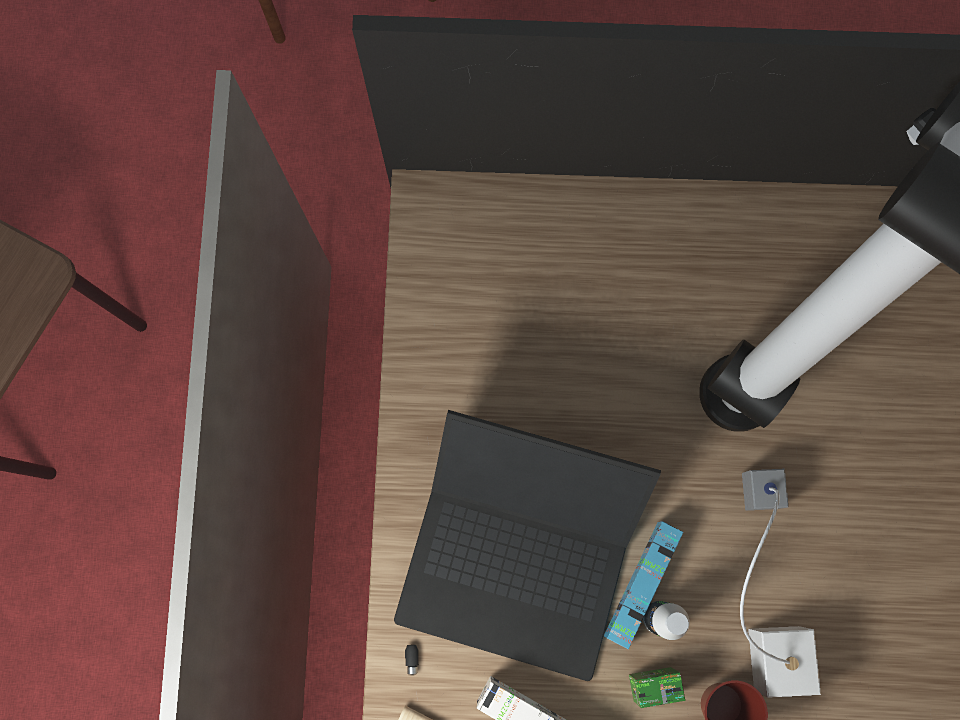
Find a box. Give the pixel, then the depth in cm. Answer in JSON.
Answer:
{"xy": [643, 584], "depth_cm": 156.7}

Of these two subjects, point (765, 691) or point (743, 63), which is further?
point (765, 691)

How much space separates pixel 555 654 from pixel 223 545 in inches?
20.34

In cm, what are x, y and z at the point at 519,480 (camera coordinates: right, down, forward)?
(5.8, 17.8, 155.6)

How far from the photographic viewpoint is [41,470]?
2252mm

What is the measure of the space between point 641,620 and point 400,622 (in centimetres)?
36.0

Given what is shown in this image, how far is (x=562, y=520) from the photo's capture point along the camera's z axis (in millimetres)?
1599

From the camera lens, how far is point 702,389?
1.640 meters

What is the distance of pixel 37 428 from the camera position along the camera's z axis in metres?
2.350

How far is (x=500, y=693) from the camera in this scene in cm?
150.4

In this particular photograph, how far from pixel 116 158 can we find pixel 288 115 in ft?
1.355

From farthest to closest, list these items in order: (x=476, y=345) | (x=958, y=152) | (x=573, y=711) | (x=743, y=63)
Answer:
(x=476, y=345), (x=573, y=711), (x=743, y=63), (x=958, y=152)

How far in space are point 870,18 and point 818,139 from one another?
1181 mm

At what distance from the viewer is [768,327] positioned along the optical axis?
5.534 ft

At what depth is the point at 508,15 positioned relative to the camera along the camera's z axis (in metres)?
2.534

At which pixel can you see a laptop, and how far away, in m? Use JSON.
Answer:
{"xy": [522, 545], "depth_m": 1.611}

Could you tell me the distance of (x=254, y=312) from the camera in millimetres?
1641

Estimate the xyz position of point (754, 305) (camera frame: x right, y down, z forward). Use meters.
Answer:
(0.441, -0.088, 1.693)

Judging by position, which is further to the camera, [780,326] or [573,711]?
[573,711]
